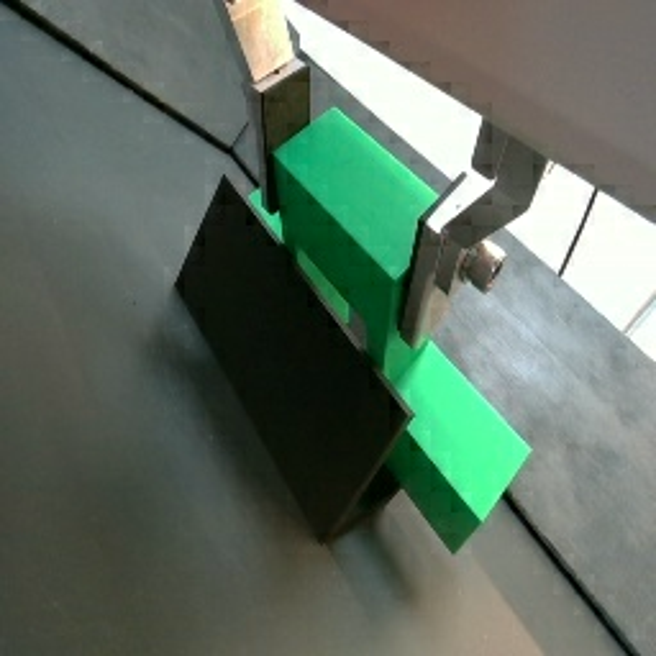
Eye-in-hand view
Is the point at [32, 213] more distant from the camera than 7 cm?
Yep.
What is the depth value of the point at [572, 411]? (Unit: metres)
0.354 m.
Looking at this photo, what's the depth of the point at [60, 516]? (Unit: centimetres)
9.1 cm.
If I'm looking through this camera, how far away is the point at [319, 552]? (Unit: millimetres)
140 mm.
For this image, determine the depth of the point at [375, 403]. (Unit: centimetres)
13.7 cm.
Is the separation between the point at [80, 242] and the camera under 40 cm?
Yep.
